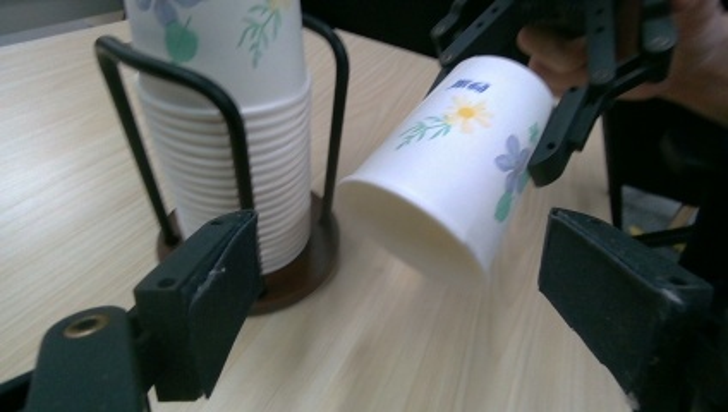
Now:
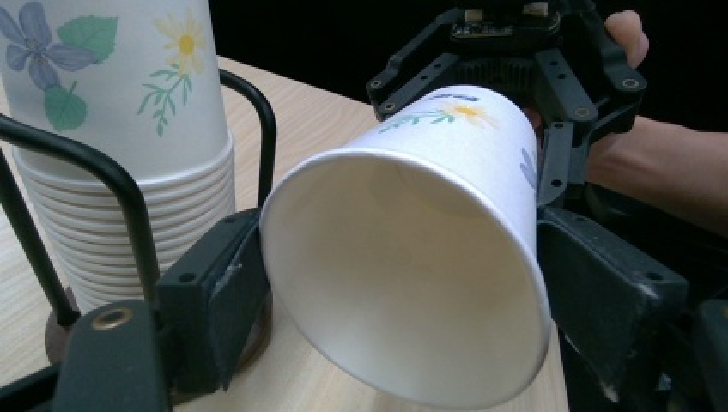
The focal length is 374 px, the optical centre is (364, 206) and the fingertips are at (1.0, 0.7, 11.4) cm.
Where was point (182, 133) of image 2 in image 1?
[272, 66]
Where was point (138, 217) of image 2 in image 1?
[239, 143]
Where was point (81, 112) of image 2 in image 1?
[193, 45]
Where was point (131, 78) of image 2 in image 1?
[234, 12]
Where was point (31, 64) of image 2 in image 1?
[156, 3]
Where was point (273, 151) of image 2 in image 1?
[345, 94]
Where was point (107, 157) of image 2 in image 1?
[216, 84]
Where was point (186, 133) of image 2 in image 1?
[275, 66]
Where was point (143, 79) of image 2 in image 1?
[243, 14]
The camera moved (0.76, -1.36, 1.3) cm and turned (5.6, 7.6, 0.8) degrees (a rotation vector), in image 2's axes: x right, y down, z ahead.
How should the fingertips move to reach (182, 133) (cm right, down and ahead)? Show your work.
Match in image 1: (272, 66)
Lens distortion: small
With the camera's turn undone = (272, 66) rotated by (-5.6, -7.6, -0.8) degrees = (219, 103)
Disparity in x = 219 − 182 = 37 px
Pixels from centre = 219 − 364 = -145 px
Depth = (focal length × move right − pixels from centre × move ahead) ÷ disparity = (374 × 0.76 − (-145) × 1.3) ÷ 37 = (284.24 − (-188.5)) ÷ 37 = 472.74 ÷ 37 = 12.8 cm
Right of the camera = (x − centre x) × depth ÷ focal length = (182 − 364) × 12.8 ÷ 374 = -6.2 cm
Down from the camera = (y − centre y) × depth ÷ focal length = (133 − 206) × 12.8 ÷ 374 = -2.5 cm
Offset = (right, down, depth) − fingertips = (-6.2, -2.5, 12.8) − (1.0, 0.7, 11.4) = (-7.2, -3.2, 1.4) cm
Between the fingers? no
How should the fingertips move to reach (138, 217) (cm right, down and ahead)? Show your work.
Match in image 1: (239, 143)
Lens distortion: small
With the camera's turn undone = (239, 143) rotated by (-5.6, -7.6, -0.8) degrees = (182, 180)
Disparity in x = 182 − 138 = 44 px
Pixels from centre = 182 − 364 = -182 px
Depth = (focal length × move right − pixels from centre × move ahead) ÷ disparity = (374 × 0.76 − (-182) × 1.3) ÷ 44 = (284.24 − (-236.6)) ÷ 44 = 520.84 ÷ 44 = 11.8 cm
Right of the camera = (x − centre x) × depth ÷ focal length = (138 − 364) × 11.8 ÷ 374 = -7.1 cm
Down from the camera = (y − centre y) × depth ÷ focal length = (217 − 206) × 11.8 ÷ 374 = 0.3 cm
Offset = (right, down, depth) − fingertips = (-7.1, 0.3, 11.8) − (1.0, 0.7, 11.4) = (-8.1, -0.4, 0.4) cm
Between the fingers? no
